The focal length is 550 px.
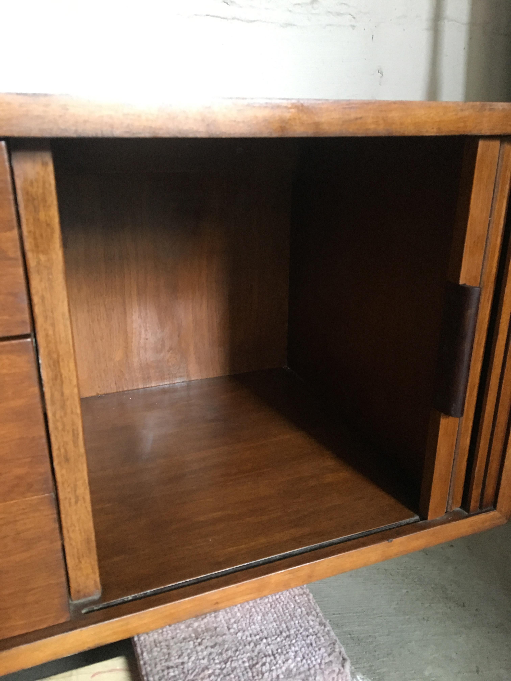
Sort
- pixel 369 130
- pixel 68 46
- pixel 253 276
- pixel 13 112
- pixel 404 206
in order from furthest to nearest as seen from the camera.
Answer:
pixel 253 276, pixel 68 46, pixel 404 206, pixel 369 130, pixel 13 112

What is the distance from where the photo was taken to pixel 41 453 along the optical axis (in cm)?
45

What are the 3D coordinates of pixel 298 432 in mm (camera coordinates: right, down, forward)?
(64, 136, 814)

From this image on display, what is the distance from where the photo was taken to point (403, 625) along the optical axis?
78 centimetres

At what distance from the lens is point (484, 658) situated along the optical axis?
73 cm

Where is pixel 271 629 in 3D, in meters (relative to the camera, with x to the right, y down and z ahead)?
(0.02, 0.37, 0.71)

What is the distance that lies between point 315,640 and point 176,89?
2.74ft

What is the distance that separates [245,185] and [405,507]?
56 cm

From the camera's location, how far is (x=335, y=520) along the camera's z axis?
0.62 m

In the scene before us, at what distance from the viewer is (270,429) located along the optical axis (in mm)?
819

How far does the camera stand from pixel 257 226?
0.94 meters

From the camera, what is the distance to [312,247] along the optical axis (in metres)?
0.88

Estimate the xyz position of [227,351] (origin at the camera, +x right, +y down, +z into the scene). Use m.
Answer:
(-0.05, 0.02, 0.99)

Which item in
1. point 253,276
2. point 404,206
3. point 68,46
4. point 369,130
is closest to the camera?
point 369,130

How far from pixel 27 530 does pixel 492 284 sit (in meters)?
0.50

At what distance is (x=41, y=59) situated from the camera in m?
0.82

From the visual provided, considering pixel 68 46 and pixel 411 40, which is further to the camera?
pixel 411 40

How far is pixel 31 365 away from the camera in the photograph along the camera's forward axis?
1.40 ft

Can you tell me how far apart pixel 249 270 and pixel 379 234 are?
0.31 meters

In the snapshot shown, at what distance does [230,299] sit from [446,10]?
2.23 ft

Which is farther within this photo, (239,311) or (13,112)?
(239,311)

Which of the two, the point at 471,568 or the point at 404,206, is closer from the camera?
the point at 404,206

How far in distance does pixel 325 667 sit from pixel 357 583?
231 millimetres
